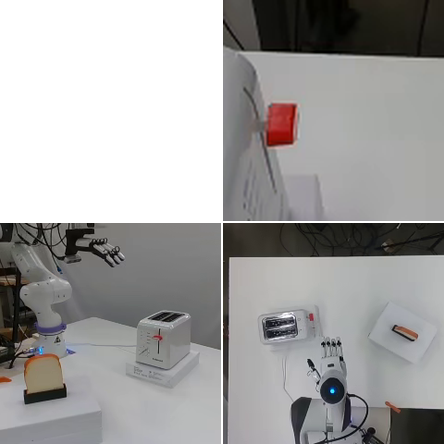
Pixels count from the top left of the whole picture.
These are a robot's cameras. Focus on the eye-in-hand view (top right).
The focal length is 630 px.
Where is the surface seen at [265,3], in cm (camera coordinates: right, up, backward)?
(-16.0, 25.3, -148.5)

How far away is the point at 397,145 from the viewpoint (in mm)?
667

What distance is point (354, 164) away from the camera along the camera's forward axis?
0.652 m

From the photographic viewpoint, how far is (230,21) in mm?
1566

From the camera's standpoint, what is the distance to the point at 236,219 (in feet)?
1.166

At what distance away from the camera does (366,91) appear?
736 mm

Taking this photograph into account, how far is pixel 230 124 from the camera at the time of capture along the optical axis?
0.372 meters

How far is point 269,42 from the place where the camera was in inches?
61.57

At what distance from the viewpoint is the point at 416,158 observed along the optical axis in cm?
65.1

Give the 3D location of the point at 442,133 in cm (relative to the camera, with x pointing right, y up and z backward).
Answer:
(11.8, -2.5, -67.5)

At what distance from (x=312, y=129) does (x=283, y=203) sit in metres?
0.193

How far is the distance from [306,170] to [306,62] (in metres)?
0.182

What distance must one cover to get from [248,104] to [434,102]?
0.353 m

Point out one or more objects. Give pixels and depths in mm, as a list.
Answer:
- red lever [281, 124]: 427 mm

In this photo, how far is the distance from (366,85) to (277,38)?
0.836m
